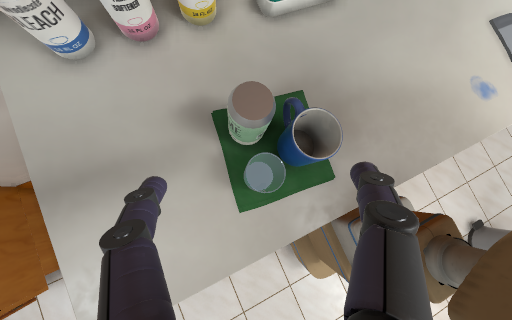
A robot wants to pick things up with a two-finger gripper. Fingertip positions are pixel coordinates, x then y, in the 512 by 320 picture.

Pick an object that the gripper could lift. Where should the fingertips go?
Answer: [[220, 105], [279, 120]]

